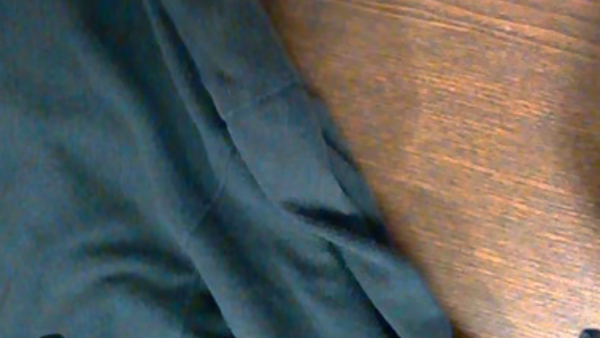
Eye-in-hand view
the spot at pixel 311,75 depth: 7.6 in
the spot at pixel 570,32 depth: 6.6 in
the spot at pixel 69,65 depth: 7.4 in
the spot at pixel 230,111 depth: 6.5 in
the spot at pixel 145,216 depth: 7.6 in
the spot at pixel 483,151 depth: 7.0 in
